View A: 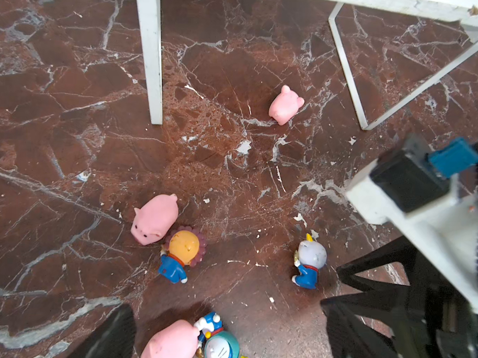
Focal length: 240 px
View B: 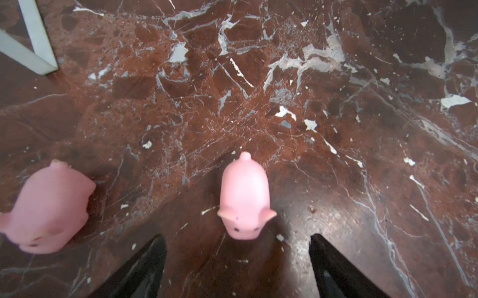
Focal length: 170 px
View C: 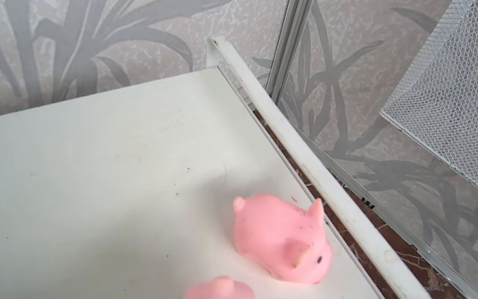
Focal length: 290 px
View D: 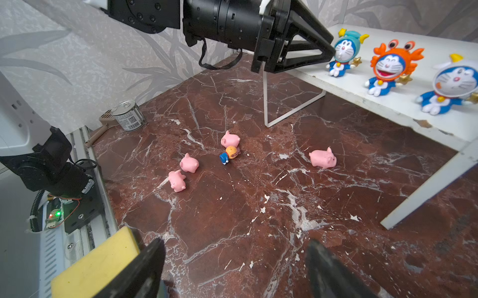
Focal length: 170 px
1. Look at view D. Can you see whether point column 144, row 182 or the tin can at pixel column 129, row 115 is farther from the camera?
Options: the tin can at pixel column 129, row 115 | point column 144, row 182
the tin can at pixel column 129, row 115
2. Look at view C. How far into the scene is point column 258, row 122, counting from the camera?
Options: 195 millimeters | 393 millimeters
195 millimeters
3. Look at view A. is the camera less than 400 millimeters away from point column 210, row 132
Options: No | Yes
Yes
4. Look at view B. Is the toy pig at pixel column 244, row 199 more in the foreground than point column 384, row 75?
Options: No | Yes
Yes
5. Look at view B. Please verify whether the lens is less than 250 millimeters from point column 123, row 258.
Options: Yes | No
Yes
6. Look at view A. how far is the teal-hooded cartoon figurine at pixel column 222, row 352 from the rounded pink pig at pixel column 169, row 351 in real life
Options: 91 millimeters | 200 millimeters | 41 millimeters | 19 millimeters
41 millimeters
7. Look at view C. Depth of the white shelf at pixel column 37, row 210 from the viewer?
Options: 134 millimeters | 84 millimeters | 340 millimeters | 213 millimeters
134 millimeters
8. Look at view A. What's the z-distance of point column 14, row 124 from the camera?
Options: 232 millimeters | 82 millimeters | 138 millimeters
232 millimeters
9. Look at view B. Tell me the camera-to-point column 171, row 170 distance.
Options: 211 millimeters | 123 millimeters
123 millimeters
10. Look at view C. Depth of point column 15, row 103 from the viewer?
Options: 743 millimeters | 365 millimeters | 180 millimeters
365 millimeters
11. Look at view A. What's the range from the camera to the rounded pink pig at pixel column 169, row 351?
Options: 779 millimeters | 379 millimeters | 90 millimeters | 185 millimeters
185 millimeters
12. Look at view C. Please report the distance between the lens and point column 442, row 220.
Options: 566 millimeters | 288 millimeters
566 millimeters
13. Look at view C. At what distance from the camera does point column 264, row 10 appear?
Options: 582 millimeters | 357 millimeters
582 millimeters
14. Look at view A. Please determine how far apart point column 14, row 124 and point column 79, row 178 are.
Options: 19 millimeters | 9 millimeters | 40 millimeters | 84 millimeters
84 millimeters
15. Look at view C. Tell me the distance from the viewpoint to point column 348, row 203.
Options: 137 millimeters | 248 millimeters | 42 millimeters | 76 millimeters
137 millimeters
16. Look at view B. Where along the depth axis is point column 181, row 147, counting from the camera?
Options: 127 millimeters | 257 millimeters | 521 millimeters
127 millimeters
